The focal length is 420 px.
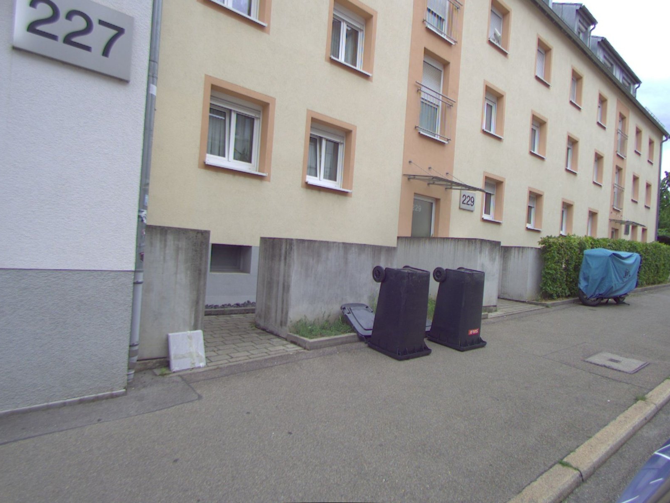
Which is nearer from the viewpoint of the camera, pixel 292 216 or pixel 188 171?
pixel 188 171

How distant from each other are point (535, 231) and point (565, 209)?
2857 millimetres

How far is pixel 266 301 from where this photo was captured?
5.80 metres

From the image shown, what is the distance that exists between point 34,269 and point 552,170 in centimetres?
1656

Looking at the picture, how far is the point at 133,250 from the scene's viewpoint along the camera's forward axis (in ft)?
11.4

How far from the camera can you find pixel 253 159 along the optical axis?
25.7ft

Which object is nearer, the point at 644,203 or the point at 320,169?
the point at 320,169

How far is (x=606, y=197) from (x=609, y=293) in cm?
1206

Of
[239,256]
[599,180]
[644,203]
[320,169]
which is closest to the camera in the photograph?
[239,256]

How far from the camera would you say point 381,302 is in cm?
516

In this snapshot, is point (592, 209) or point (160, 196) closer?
point (160, 196)

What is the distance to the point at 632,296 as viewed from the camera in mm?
12092

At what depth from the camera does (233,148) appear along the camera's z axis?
7.58 meters

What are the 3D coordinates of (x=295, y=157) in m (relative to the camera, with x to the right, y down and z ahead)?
(-0.79, -1.76, 8.11)

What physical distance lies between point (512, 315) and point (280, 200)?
4.92m

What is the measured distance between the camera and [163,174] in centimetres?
651

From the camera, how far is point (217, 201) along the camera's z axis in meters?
7.11

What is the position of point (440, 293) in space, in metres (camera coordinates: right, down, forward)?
(1.46, 0.55, 5.77)

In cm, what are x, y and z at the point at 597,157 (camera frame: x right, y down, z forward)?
(1178, -406, 1869)

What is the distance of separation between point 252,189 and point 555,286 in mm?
7322

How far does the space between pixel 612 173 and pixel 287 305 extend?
2077cm

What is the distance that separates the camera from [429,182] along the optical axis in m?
10.8

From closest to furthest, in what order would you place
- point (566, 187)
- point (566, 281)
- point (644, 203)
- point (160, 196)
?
point (160, 196), point (566, 281), point (566, 187), point (644, 203)
